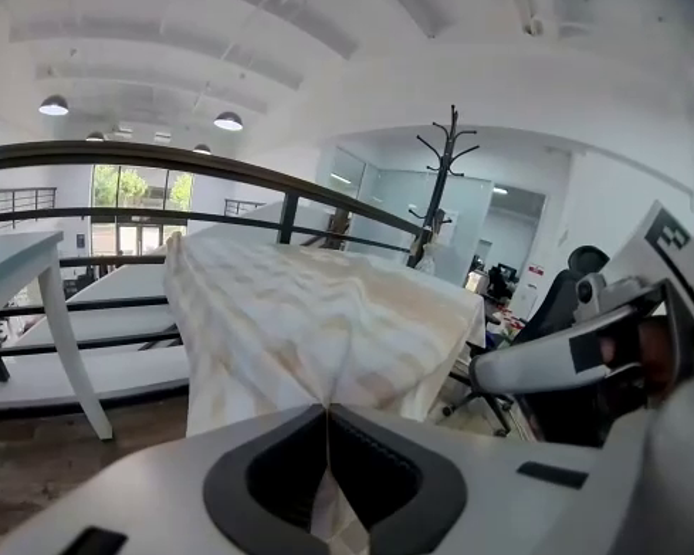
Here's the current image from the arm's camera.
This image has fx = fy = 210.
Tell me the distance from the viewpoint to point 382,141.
3.09 metres.
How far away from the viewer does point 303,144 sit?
It's roughly 3.70 metres from the lens.
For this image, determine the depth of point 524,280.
It's roughly 2.74 metres from the lens.
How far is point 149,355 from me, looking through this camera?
Somewhere near 0.77 metres.
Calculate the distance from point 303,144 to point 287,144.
About 0.50 metres.
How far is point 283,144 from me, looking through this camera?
About 4.06 metres from the camera.
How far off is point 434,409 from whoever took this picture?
Its depth is about 1.16 metres.
